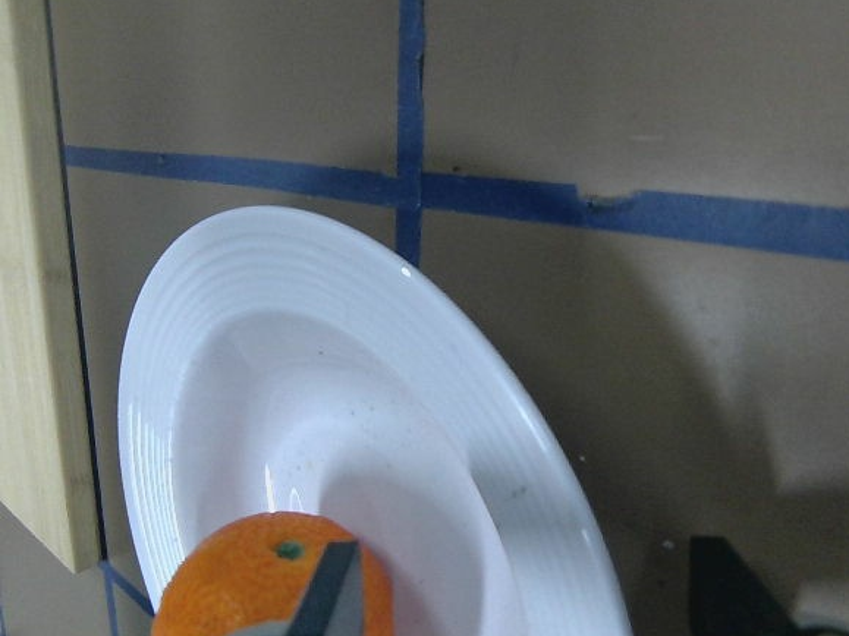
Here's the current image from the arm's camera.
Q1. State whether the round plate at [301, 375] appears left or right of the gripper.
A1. left

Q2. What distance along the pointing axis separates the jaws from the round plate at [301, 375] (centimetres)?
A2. 6 centimetres

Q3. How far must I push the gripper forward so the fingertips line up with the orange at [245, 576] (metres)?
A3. 0.03 metres

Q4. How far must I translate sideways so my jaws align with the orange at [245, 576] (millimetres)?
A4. left: 76 millimetres

